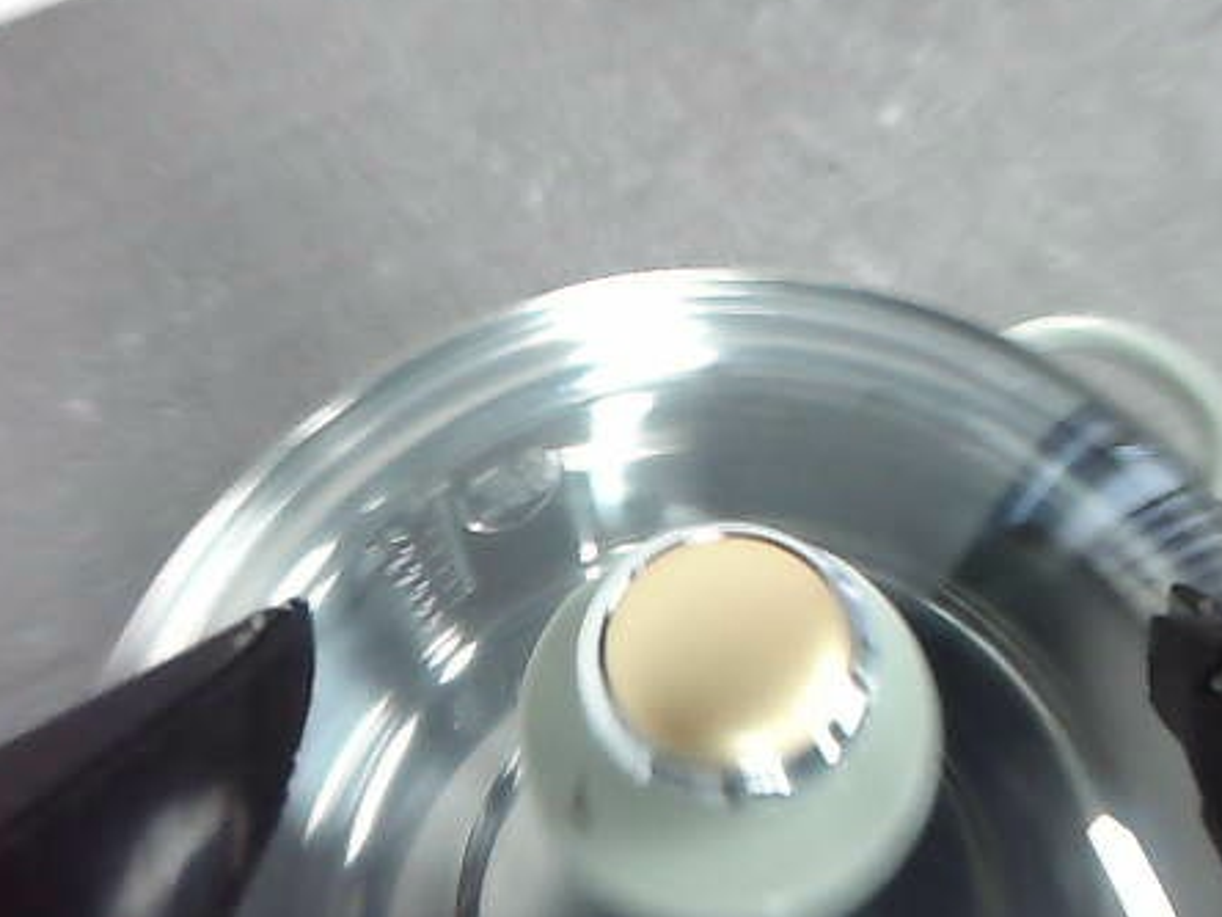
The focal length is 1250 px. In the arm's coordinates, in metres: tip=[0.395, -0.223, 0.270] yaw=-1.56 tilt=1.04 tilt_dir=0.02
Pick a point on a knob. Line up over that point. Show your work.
Knob: at (730, 725)
Going straight down, the gripper lands at: (747, 875)
Gap right in the picture ≈ -0.002 m
Gap up in the picture ≈ 0.013 m
Picture right, in the arm's axes = (cos(yaw), sin(yaw)) = (cos(-1.56), sin(-1.56)) = (0.011, -1.000)
Picture up, in the arm's axes = (-sin(yaw), cos(yaw)) = (1.000, 0.011)
Move = gap right × picture right + gap up × picture up = -0.002 × (0.011, -1.000) + 0.013 × (1.000, 0.011) = (0.013, 0.002) m
Target = tip + move = (0.395, -0.223) + (0.013, 0.002) = (0.408, -0.221) m
Distance to move = √(0.013² + 0.002²) = 0.013 m
Lined up already (within 0.02 m)? 0.013 < 0.02, so yes
